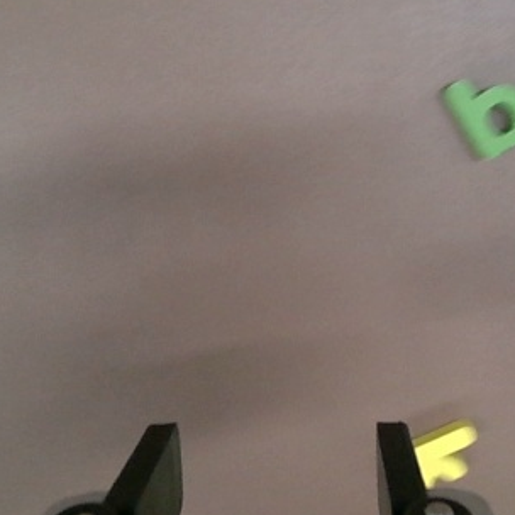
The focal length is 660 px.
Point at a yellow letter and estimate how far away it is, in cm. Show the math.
Position in the image: (448, 448)
Opposite edges: (440, 427), (458, 480)
Size in pixels = sqrt((458 - 440)**2 + (480 - 427)**2) = 56 px
Physical size ~ 2.3 cm
Distance = focal length * physical size / size in pixels = 660 * 2.3 / 56 = 27.1 cm
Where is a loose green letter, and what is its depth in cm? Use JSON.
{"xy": [490, 119], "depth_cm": 25.1}
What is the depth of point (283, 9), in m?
0.243
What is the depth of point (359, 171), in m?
0.255
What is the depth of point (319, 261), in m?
0.261
